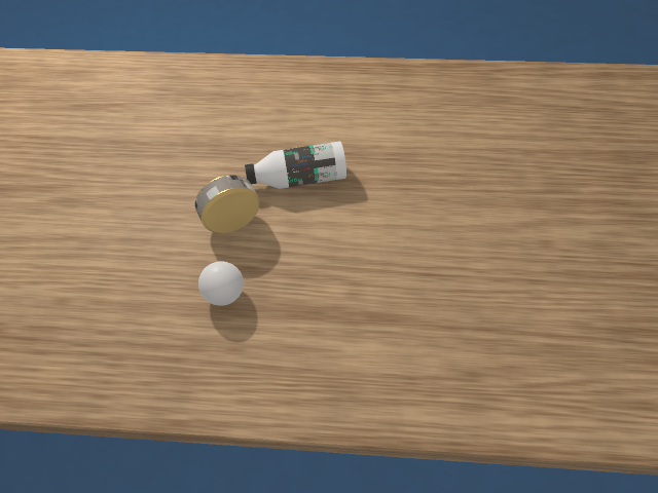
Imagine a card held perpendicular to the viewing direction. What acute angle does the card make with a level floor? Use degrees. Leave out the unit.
36

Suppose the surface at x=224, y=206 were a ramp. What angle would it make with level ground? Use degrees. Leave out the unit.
90

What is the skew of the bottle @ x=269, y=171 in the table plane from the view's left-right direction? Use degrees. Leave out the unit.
11

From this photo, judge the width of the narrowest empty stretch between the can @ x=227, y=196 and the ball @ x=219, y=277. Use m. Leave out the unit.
0.063

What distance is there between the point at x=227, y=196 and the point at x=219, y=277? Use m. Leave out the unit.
0.115

